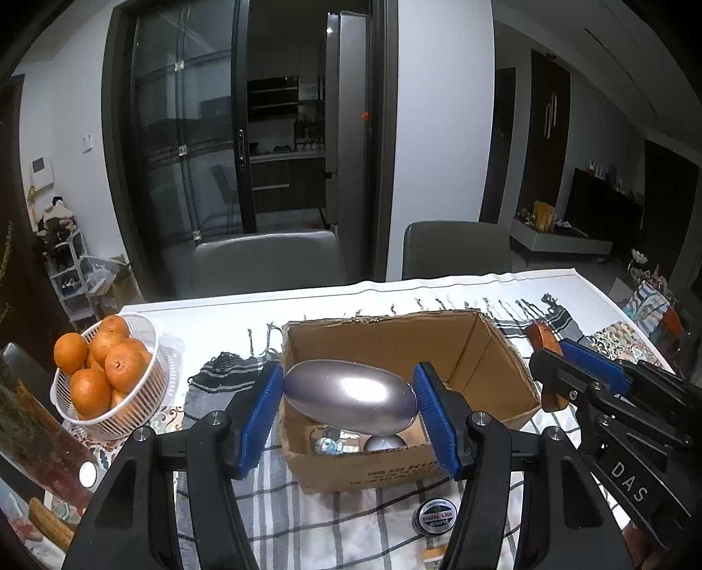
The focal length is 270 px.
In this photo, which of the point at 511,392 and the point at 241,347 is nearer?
the point at 511,392

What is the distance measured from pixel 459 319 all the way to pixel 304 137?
11.096 ft

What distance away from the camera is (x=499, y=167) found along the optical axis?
236.3 centimetres

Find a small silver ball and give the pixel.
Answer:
(385, 443)

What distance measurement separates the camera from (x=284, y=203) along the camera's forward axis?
3074 mm

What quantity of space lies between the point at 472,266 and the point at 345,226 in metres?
1.07

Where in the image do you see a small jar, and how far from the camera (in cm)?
(436, 516), 21.2 cm

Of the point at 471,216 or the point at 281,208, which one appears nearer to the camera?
the point at 471,216

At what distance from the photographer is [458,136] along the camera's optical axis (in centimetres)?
116.9

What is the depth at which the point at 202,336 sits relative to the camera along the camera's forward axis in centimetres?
46.6

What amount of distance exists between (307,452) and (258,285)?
15.92 inches

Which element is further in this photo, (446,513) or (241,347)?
(241,347)

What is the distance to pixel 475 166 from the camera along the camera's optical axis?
1.28 m

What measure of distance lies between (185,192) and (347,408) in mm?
1549

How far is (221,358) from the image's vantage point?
0.41m

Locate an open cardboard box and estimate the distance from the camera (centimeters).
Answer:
(496,351), 26.8 centimeters

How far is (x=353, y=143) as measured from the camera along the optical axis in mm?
1338

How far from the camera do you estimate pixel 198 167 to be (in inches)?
44.83

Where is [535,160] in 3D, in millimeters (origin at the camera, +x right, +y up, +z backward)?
(1903, 1402, -1989)

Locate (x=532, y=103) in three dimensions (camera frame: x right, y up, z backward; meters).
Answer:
(1.787, 1.887, -1.614)
